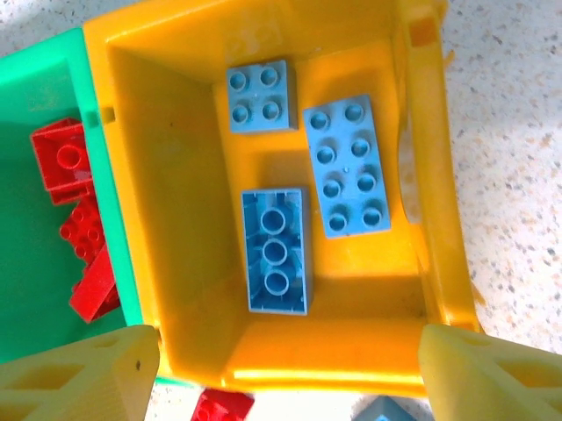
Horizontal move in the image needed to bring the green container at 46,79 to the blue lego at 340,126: right.
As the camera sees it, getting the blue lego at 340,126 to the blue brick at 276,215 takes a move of 3.0 cm to the left, 4.1 cm down and 1.5 cm forward.
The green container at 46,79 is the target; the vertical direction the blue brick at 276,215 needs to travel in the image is up.
